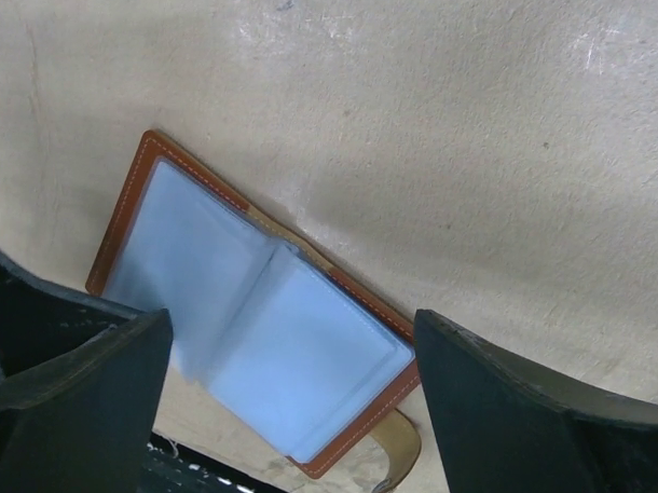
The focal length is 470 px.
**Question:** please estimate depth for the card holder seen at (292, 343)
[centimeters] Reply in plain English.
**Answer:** Measured from the camera, the card holder seen at (292, 343) is 20.4 centimeters away.

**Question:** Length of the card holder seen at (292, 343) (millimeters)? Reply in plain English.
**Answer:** A ruler laid along the card holder seen at (292, 343) would read about 160 millimeters.

